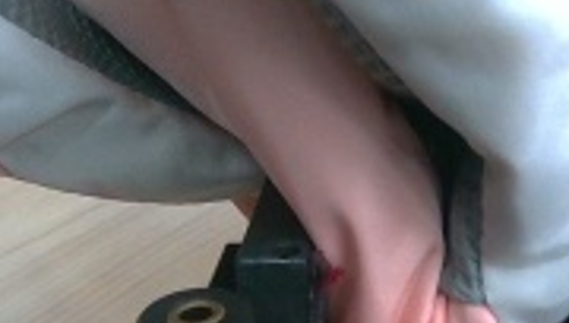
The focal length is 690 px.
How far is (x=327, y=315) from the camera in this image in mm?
82

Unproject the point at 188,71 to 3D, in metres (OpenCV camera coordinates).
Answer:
(-0.011, -0.010, 0.082)

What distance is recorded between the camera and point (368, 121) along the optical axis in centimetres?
7.7

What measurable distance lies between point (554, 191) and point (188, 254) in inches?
8.23

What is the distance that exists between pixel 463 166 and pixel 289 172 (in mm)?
20

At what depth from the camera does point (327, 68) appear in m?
0.07

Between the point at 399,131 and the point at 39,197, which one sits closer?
the point at 399,131

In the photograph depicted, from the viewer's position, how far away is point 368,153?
0.08 meters

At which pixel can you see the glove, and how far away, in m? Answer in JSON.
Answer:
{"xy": [409, 121], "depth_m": 0.079}

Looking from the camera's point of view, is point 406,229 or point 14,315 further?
point 14,315

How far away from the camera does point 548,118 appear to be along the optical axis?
0.205ft

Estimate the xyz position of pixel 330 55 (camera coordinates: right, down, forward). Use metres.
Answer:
(0.005, -0.012, 0.075)

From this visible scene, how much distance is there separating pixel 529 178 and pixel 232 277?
1.50 inches

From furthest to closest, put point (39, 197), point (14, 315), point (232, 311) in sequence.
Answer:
point (39, 197) → point (14, 315) → point (232, 311)

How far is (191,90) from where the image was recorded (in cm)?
8.3

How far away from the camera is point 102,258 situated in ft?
0.84

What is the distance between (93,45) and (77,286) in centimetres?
18.3

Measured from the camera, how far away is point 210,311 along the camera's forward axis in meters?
0.07
